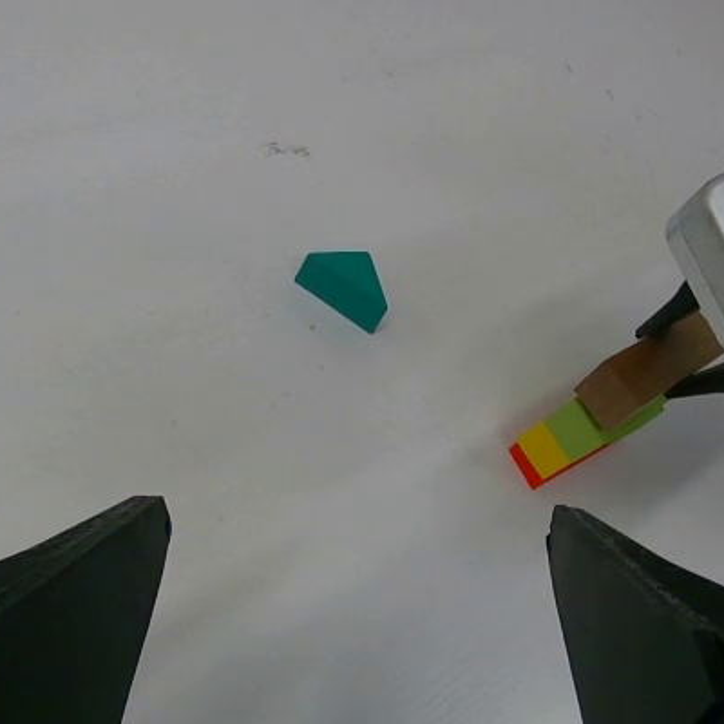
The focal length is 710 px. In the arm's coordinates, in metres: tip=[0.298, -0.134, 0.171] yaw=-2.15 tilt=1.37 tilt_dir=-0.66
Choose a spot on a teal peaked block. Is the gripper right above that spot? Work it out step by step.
Teal peaked block: at (342, 279)
Going straight down, the gripper lands at: (226, 650)
Error right in the picture ≈ 0.033 m
Error up in the picture ≈ 0.174 m
Picture right, in the arm's axes = (cos(yaw), sin(yaw)) = (cos(-2.15), sin(-2.15)) = (-0.547, -0.837)
Picture up, in the arm's axes = (-sin(yaw), cos(yaw)) = (0.837, -0.547)
Move = error right · picture right + error up · picture up = 0.033 · (-0.547, -0.837) + 0.174 · (0.837, -0.547) = (0.128, -0.123) m
Goal = tip + move = (0.298, -0.134) + (0.128, -0.123) = (0.426, -0.257) m
Length of the move = √(0.128² + (-0.123)²) = 0.178 m
Lined up (within 0.02 m)? 0.178 ≥ 0.02, so no
